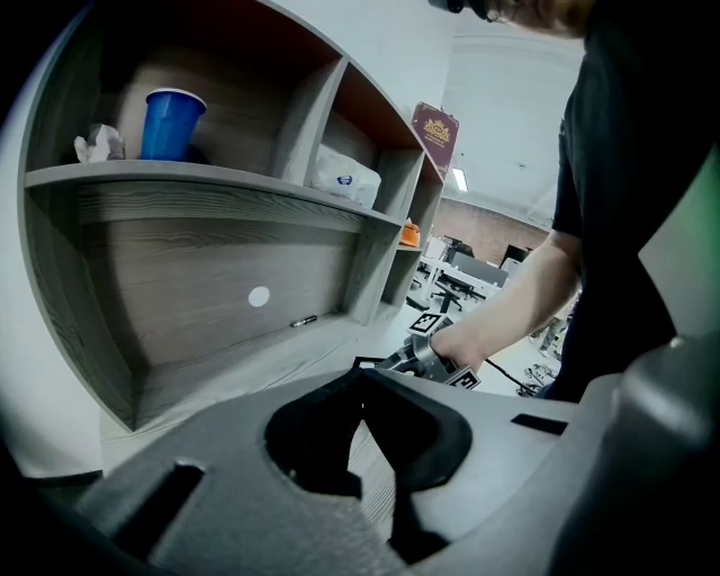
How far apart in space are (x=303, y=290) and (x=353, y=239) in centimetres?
22.0

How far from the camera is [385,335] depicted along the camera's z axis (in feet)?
1.748

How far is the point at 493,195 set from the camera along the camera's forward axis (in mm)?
3524

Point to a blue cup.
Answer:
(171, 123)

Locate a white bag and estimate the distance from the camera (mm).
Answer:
(343, 176), 266 mm

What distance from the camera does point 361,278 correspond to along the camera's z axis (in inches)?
21.60

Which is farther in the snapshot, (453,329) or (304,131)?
(453,329)

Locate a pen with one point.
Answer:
[300, 323]

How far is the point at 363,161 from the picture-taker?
0.405 meters

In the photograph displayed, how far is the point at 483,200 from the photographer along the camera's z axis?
3741mm

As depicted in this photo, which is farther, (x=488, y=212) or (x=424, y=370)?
(x=488, y=212)

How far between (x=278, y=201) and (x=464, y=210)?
533.4cm

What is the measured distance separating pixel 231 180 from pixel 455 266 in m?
2.772

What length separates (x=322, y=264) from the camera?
0.465m

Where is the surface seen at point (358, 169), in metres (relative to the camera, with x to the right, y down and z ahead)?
(-0.001, -0.219, 0.284)

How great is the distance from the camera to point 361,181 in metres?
0.288

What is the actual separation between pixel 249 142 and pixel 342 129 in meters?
0.220

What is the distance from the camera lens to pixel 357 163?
0.954ft

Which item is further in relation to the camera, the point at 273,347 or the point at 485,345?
the point at 273,347

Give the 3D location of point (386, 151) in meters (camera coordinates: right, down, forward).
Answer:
(0.082, -0.397, 0.422)
